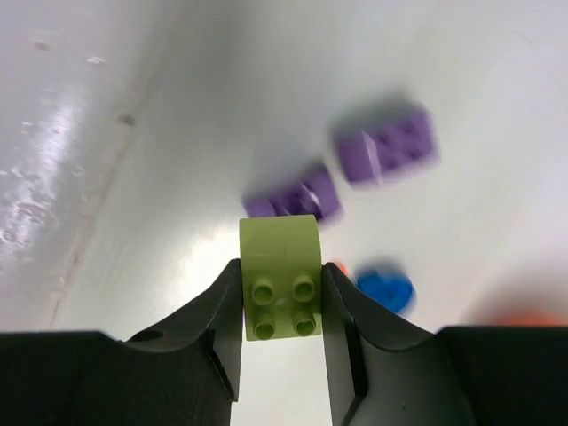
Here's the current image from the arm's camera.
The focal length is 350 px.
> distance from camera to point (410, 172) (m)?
0.25 meters
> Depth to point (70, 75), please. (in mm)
192 millimeters
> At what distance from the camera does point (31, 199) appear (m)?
0.21 meters
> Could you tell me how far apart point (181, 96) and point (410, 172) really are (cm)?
16 centimeters
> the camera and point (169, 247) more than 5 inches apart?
yep
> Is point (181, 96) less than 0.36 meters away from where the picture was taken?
yep
